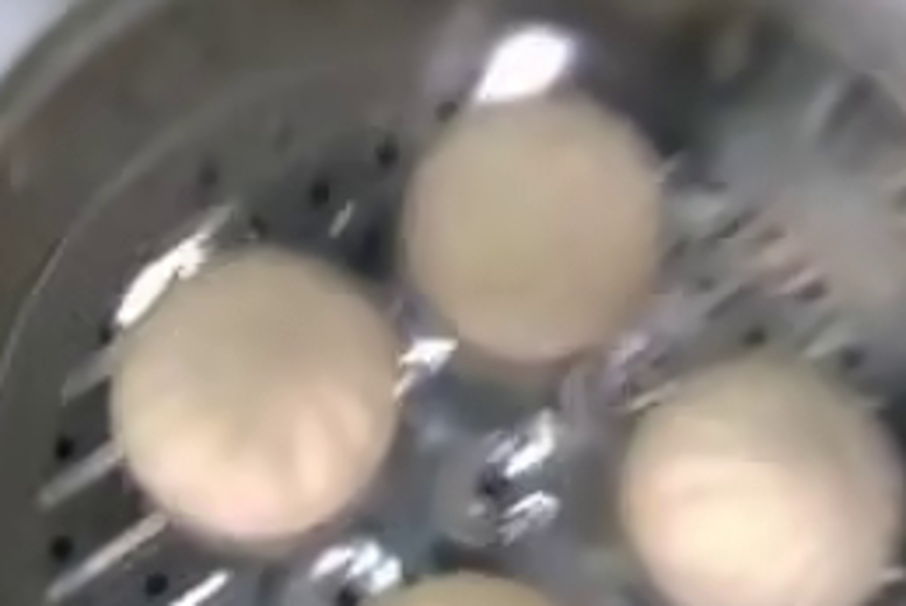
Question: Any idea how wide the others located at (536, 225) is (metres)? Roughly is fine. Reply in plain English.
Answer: The breadth of the others located at (536, 225) is about 0.07 m.

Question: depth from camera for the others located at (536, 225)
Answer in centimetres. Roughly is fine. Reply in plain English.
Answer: The depth of the others located at (536, 225) is 31 cm.

